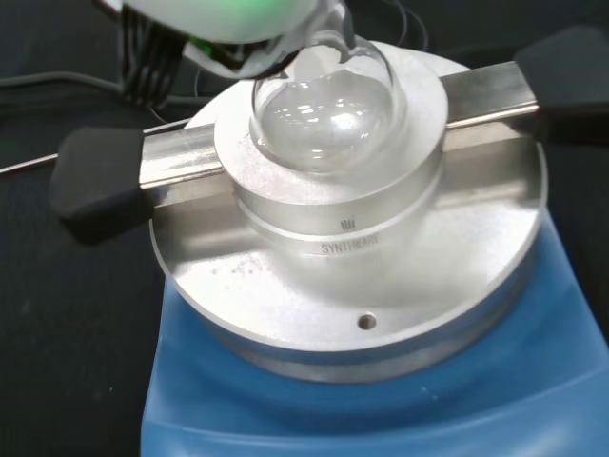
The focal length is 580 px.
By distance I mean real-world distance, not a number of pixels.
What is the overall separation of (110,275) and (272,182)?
0.169m

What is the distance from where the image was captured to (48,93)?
42.2 centimetres

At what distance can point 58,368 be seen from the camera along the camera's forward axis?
0.285 meters

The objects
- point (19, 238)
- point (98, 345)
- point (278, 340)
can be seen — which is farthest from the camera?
point (19, 238)

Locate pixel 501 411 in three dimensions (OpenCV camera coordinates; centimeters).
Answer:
(6.2, 5.8, 18.6)

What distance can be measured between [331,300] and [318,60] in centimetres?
7.4

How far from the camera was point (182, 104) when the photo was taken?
0.391 m

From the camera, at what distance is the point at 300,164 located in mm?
182

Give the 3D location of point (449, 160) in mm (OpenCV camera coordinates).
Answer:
(50, -24, 206)

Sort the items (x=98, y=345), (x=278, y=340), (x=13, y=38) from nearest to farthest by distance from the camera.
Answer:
(x=278, y=340) < (x=98, y=345) < (x=13, y=38)

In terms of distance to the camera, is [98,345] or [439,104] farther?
[98,345]

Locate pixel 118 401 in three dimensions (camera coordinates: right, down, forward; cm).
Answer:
(-8.7, 8.0, 27.1)

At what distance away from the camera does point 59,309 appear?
1.005ft

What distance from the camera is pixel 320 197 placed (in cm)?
17.6

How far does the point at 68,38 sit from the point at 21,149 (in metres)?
0.121

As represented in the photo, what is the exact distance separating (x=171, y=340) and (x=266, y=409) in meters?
0.048

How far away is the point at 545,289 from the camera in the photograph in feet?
0.691

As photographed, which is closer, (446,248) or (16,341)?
(446,248)

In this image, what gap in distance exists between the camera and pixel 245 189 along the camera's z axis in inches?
7.21

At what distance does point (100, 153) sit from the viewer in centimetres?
20.0

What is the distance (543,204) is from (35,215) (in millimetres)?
286

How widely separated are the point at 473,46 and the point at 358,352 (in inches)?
11.09

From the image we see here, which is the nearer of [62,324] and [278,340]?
[278,340]
